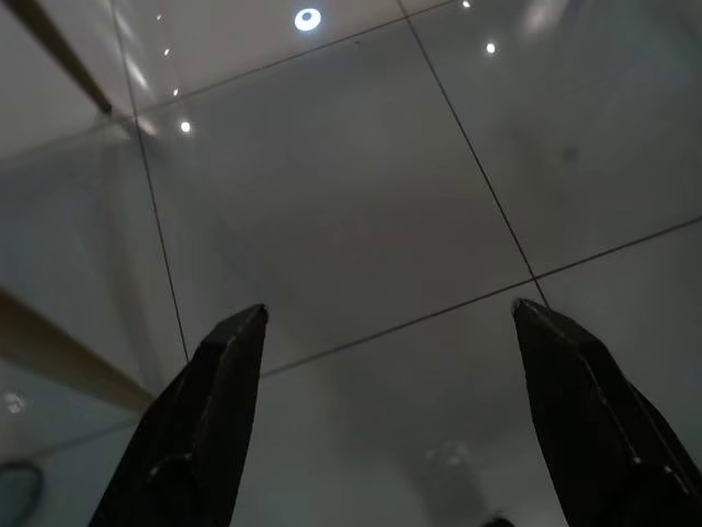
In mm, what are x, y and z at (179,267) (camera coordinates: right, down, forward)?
(-312, 9, 816)

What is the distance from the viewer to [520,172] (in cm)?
79.2

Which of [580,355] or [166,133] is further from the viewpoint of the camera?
[166,133]

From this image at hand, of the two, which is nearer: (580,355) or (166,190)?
(580,355)

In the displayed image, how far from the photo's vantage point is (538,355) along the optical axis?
0.10m

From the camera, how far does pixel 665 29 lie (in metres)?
0.83

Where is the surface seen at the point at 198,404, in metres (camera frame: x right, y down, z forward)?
(-0.025, 0.024, 0.074)

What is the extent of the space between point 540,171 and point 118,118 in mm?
857

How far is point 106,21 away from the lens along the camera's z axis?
1035mm

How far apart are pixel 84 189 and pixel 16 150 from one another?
208 mm

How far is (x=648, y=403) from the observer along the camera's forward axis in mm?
75

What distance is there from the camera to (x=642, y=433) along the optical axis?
0.07 m

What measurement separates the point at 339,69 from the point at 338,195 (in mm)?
285

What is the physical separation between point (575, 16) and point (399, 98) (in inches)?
14.95

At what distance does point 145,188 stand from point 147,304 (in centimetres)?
24.2

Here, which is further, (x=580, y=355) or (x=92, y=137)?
(x=92, y=137)

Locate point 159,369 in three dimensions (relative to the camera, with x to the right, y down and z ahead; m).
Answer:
(-0.313, 0.175, 0.732)

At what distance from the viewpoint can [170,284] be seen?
0.80 meters

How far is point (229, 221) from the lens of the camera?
2.742 feet

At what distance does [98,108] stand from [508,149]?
2.776 feet

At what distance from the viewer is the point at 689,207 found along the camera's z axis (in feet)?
2.55
